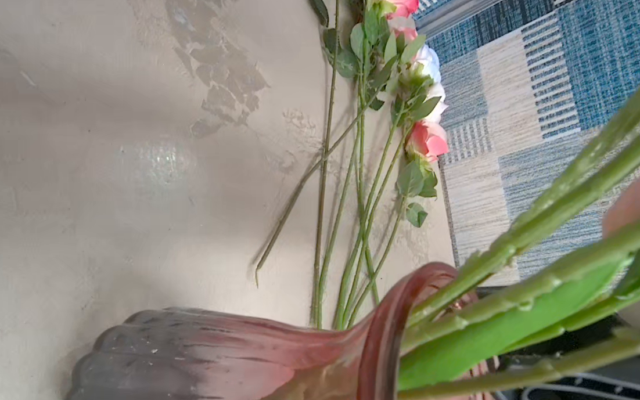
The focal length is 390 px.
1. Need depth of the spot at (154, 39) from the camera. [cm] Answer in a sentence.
Relative to the camera, the spot at (154, 39) sits at a depth of 33.1 centimeters.
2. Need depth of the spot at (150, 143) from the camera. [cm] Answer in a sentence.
The spot at (150, 143) sits 30.5 centimeters from the camera.
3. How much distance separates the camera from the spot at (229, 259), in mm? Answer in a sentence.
The camera is separated from the spot at (229, 259) by 331 millimeters.
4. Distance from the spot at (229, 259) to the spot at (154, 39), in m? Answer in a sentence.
Taking depth into account, the spot at (154, 39) and the spot at (229, 259) are 0.171 meters apart.
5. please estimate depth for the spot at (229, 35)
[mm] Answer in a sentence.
The z-distance from the camera to the spot at (229, 35) is 398 millimeters.
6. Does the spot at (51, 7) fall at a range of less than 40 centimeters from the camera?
Yes.
